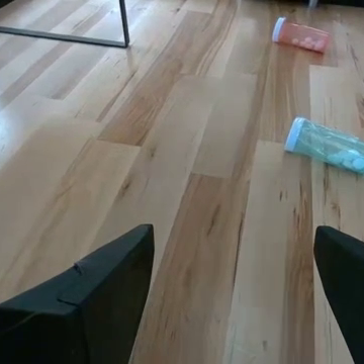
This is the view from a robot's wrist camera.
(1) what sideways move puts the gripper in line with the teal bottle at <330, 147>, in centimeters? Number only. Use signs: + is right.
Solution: +7.7
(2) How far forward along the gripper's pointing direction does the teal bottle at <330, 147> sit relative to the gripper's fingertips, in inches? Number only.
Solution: 5.5
